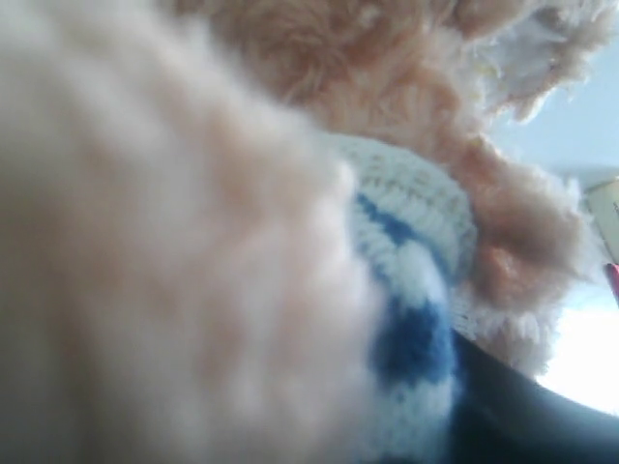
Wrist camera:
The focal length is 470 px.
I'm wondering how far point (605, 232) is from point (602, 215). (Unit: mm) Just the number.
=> 47
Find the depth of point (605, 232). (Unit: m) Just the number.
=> 1.255
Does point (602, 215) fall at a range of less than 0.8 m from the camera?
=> No.
